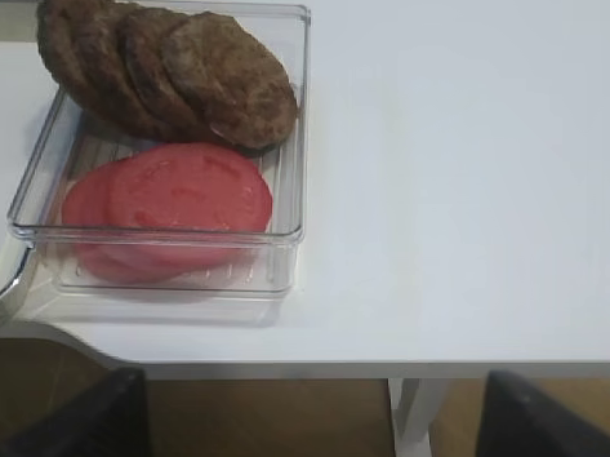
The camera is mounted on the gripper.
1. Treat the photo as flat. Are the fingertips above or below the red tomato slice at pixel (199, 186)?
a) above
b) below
b) below
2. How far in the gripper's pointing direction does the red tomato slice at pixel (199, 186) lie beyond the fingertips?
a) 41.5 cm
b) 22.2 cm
b) 22.2 cm
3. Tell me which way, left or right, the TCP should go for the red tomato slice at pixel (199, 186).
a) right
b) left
b) left
